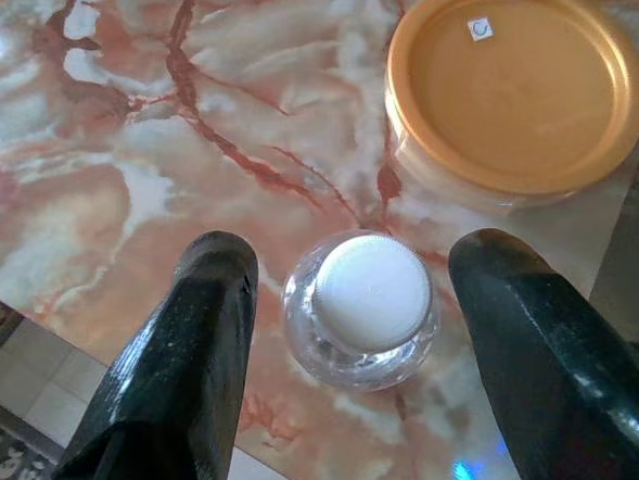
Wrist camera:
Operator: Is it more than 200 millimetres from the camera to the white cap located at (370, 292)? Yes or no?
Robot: no
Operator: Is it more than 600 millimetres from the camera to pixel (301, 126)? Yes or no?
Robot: no
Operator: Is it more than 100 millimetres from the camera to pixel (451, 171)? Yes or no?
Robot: yes
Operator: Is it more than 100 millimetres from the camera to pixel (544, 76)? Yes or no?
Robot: yes
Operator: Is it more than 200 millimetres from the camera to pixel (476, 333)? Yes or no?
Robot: no
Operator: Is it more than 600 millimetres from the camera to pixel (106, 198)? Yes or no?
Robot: no
